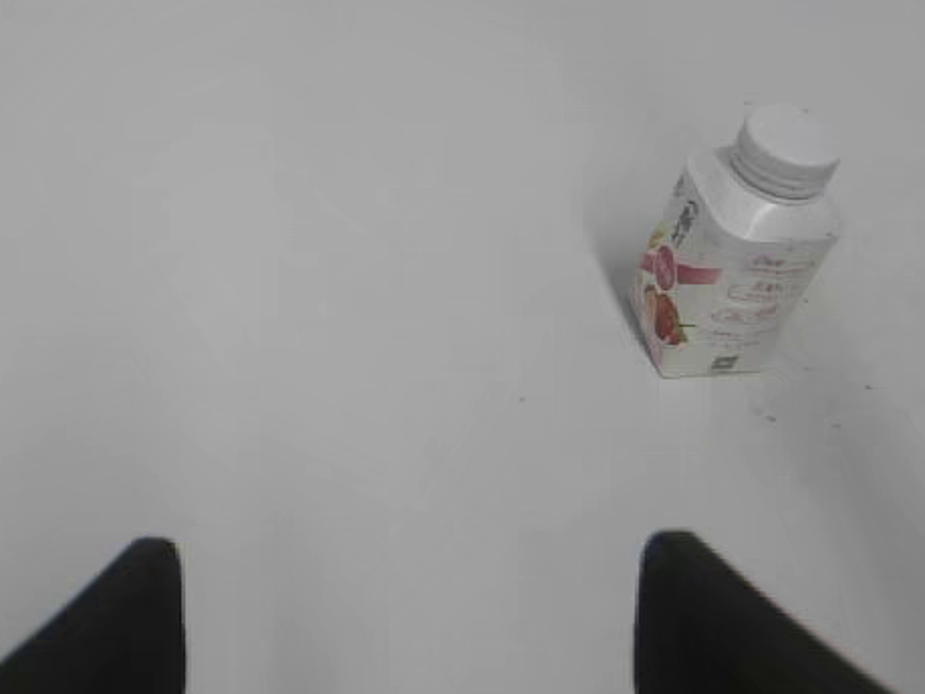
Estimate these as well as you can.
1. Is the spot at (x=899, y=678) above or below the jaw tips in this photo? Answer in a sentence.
The spot at (x=899, y=678) appears below the jaw tips in the photo.
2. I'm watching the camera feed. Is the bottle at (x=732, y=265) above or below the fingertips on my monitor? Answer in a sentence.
In the photo, the bottle at (x=732, y=265) is above the fingertips.
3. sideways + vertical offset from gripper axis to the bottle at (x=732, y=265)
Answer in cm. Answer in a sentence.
To center the bottle at (x=732, y=265) on the tool axis, the gripper moves 12.4 centimetres to the right and 3.9 centimetres down.
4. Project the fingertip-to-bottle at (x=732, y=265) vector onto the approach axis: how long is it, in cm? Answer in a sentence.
I'd say 25.8 centimetres.
